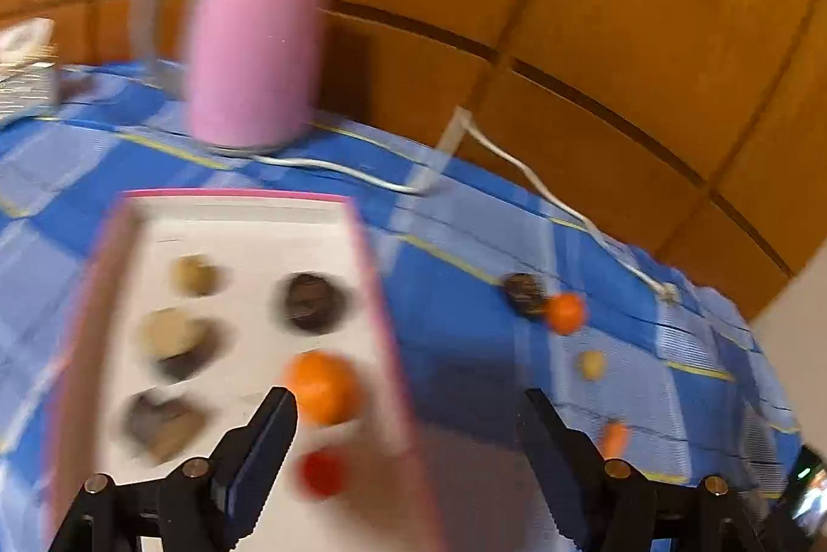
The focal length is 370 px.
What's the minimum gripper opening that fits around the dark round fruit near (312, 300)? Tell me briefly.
Best guess: 0.038m.

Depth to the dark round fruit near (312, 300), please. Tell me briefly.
About 0.224m from the camera.

